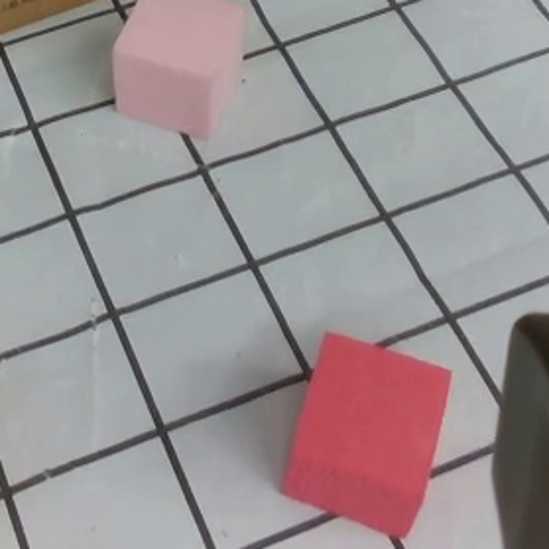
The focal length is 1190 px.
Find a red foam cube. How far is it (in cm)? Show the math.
Location: (366, 431)
Edges: (343, 516), (393, 350)
Apparent size = √((393 - 343)² + (516 - 350)²) = 173 px
Real size ≈ 4.8 cm
Distance = focal length × real size / apparent size = 1190 × 4.8 / 173 = 33.0 cm
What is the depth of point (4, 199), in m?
0.41
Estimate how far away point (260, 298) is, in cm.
38.2
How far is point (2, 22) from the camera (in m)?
0.45
